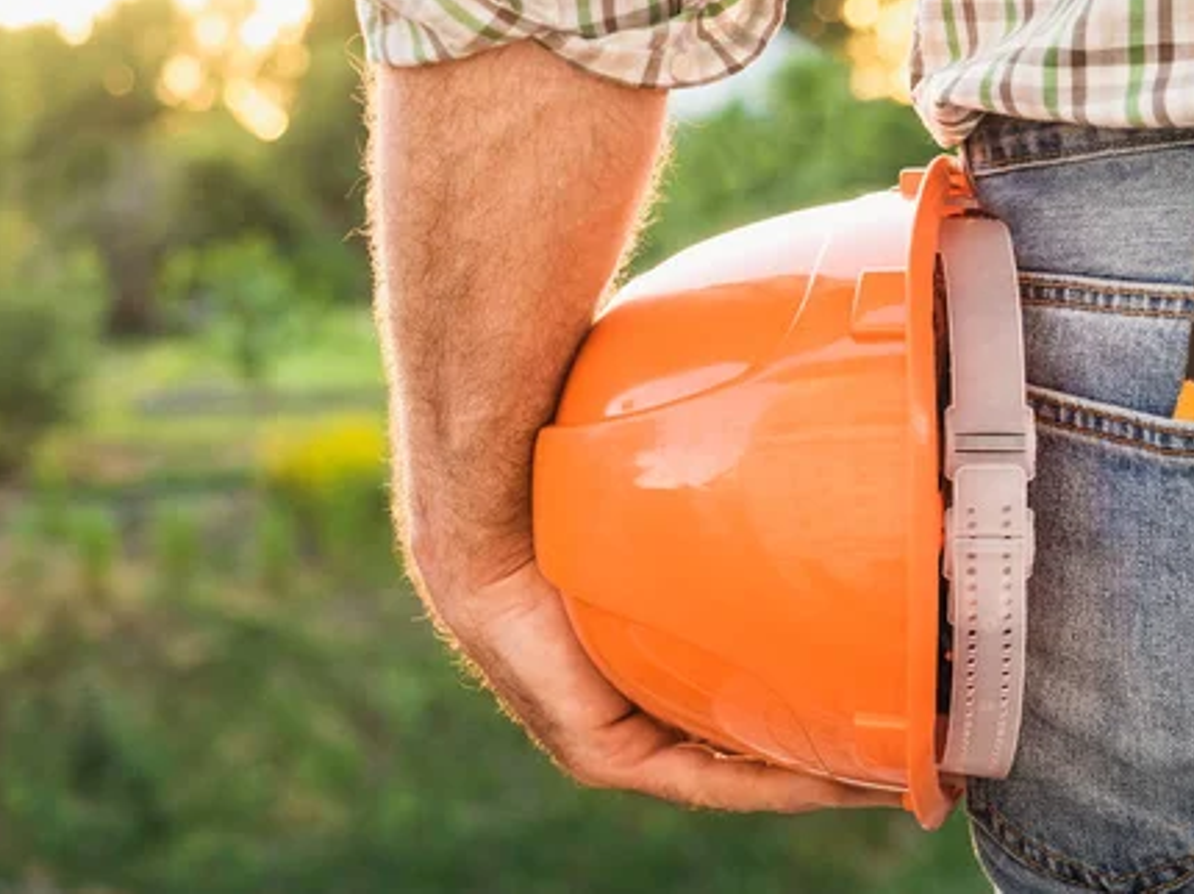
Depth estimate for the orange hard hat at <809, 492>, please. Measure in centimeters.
Looks like 101.2 centimeters.
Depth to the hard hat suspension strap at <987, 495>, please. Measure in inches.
Its depth is about 37.7 inches.
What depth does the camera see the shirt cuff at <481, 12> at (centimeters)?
Around 95.6 centimeters.
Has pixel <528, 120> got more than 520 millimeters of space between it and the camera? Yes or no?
Yes.
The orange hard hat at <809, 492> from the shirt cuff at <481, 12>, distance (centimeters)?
It's about 21.7 centimeters.
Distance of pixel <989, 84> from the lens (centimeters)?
Maybe 94.9 centimeters.
